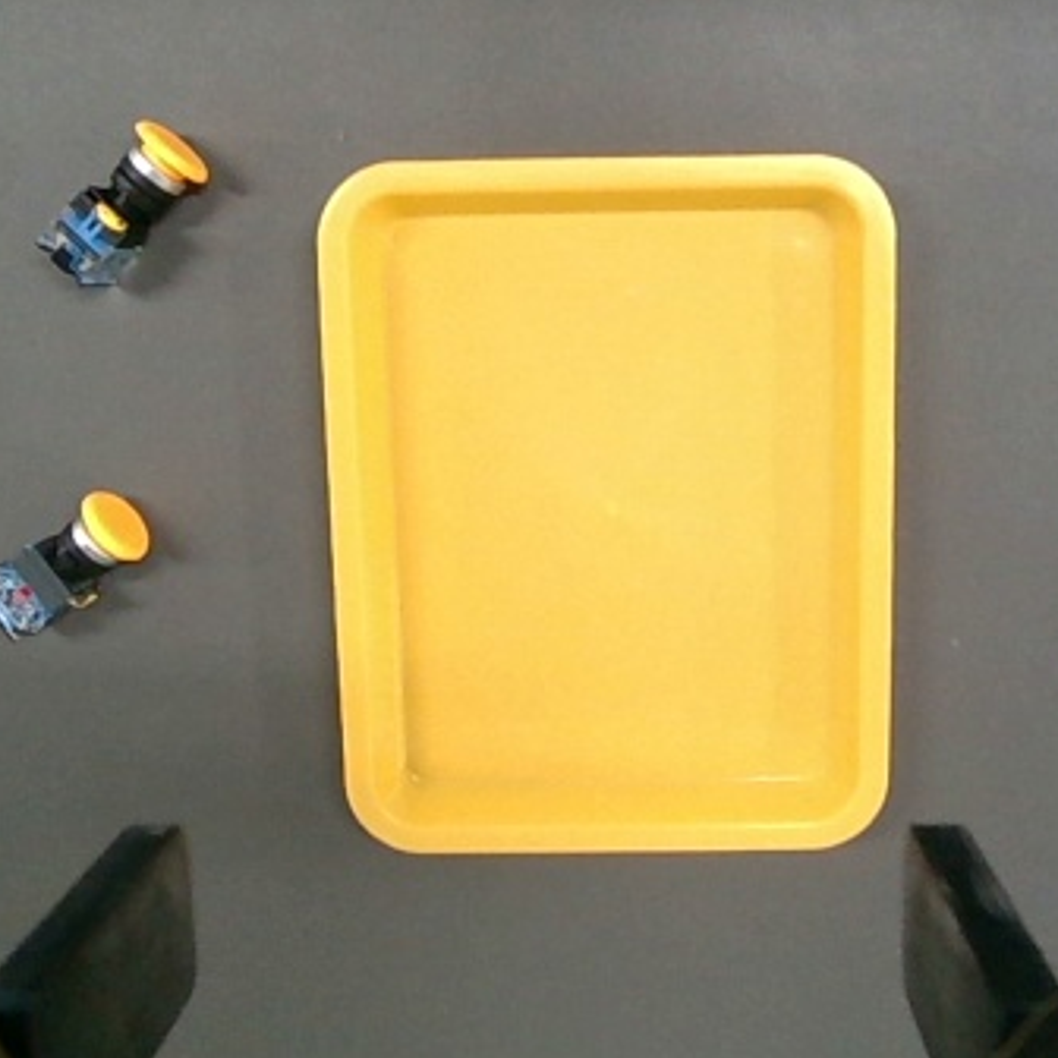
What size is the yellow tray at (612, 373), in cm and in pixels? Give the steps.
Actual size ≈ 33.2 cm
Edges: (605, 161), (612, 848)
Size in the image = √((612 − 605)² + (848 − 161)²) = 687 px
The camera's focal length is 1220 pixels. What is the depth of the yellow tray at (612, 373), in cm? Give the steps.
Distance from the camera = focal length × actual size / size in the image = 1220 × 33.2 / 687 = 59.0 cm
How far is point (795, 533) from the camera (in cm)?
60.4
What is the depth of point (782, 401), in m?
0.595
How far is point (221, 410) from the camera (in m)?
0.602
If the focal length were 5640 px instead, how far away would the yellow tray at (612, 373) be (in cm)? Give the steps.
Distance from the camera = focal length × actual size / size in the image = 5640 × 33.2 / 687 = 272.6 cm
